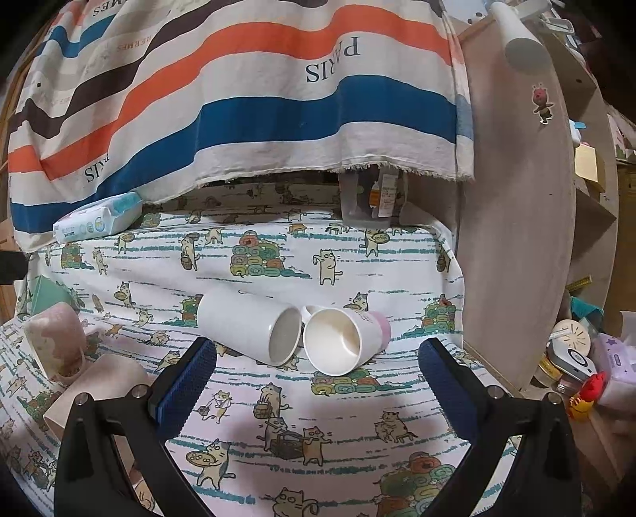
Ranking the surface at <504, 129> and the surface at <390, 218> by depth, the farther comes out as the surface at <390, 218>.
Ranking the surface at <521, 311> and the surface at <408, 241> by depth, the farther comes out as the surface at <408, 241>.
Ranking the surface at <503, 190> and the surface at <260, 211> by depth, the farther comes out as the surface at <260, 211>.
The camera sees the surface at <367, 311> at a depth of 31.9 cm.
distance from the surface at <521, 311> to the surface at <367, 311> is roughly 20.6 cm
